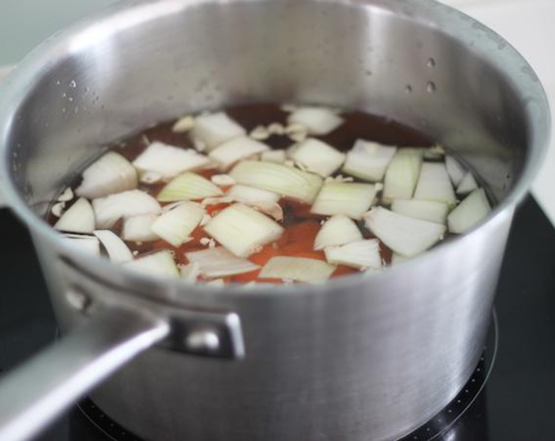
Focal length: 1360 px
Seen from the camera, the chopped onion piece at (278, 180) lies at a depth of 48.8 centimeters.
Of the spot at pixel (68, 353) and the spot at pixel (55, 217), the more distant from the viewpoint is the spot at pixel (55, 217).
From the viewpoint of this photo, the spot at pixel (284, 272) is 43.8 centimeters away.
